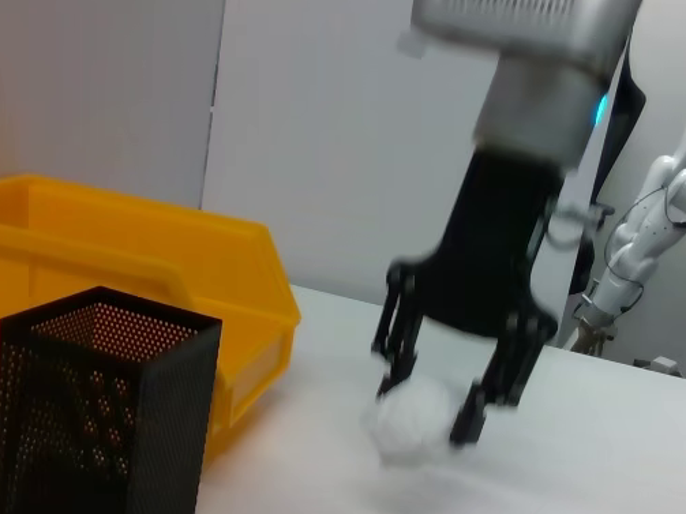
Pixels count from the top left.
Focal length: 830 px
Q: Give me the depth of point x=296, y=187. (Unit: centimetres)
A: I'd estimate 88.2 cm.
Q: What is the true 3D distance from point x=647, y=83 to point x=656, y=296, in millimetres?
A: roughly 667 mm
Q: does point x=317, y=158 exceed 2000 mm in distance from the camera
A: no
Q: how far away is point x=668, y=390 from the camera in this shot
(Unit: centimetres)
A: Approximately 73.4 cm.
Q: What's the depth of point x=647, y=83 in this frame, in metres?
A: It's 2.532 m away.
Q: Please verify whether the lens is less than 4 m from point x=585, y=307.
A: yes
